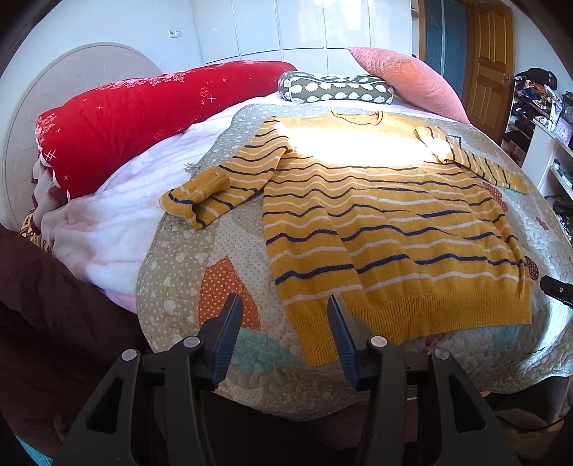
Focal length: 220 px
i need the depth for the surface at column 203, row 356
Answer: Somewhere near 2.8 inches.
Estimate how far from the lens the surface at column 157, row 124 is.
Answer: Somewhere near 19.0 inches.
farther from camera: the surface at column 241, row 377 or the surface at column 109, row 210?
Answer: The surface at column 109, row 210, I'd say.
